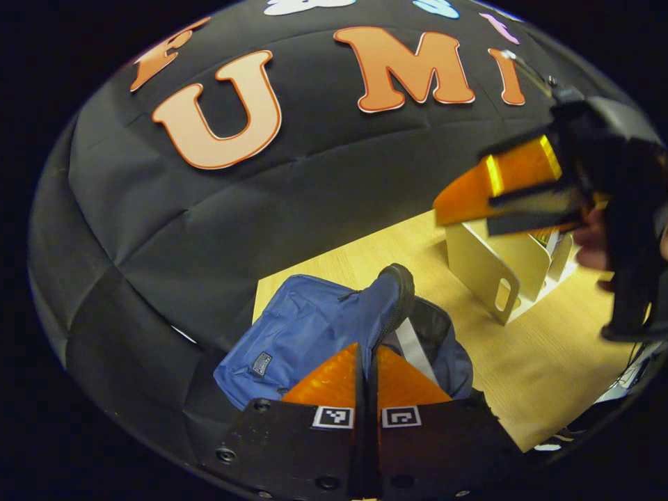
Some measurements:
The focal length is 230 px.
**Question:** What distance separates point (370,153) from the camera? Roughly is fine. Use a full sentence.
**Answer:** The camera's distance to point (370,153) comes out to 20 inches.

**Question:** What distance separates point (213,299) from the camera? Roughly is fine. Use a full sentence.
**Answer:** The camera's distance to point (213,299) comes out to 24 inches.

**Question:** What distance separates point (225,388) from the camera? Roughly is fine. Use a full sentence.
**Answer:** The camera's distance to point (225,388) comes out to 11 inches.

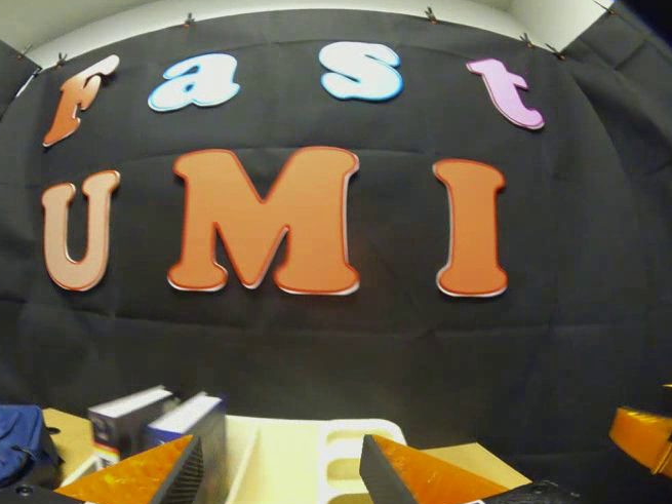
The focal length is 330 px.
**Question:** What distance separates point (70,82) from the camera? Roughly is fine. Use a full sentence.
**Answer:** The camera's distance to point (70,82) comes out to 27 inches.

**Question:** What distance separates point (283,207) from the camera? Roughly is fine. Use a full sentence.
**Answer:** The camera's distance to point (283,207) comes out to 25 inches.

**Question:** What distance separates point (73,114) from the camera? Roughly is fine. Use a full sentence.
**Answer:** The camera's distance to point (73,114) comes out to 27 inches.

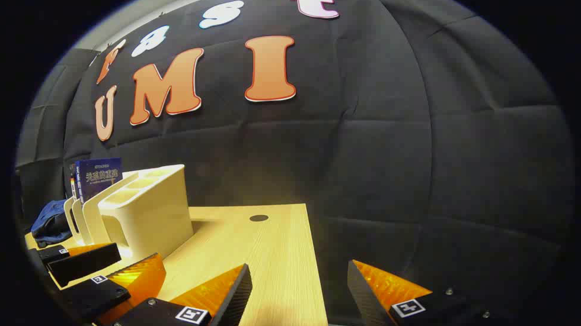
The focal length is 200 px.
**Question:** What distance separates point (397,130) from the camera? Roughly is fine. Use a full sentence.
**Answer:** The camera's distance to point (397,130) comes out to 22 inches.

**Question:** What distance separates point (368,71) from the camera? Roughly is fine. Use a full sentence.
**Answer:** The camera's distance to point (368,71) comes out to 22 inches.

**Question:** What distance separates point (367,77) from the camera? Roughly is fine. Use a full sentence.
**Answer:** The camera's distance to point (367,77) comes out to 22 inches.

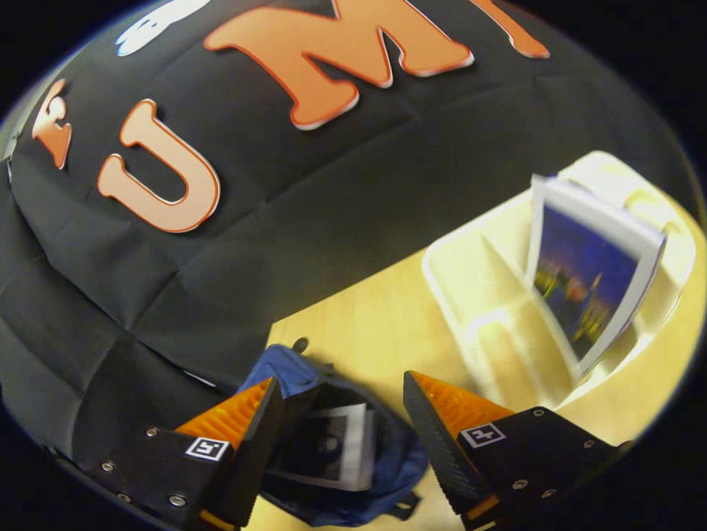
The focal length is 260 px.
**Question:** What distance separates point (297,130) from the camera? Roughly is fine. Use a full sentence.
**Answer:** The camera's distance to point (297,130) comes out to 14 inches.

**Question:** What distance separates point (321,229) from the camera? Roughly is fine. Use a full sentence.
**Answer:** The camera's distance to point (321,229) comes out to 20 inches.

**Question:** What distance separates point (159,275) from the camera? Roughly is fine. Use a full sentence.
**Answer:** The camera's distance to point (159,275) comes out to 21 inches.

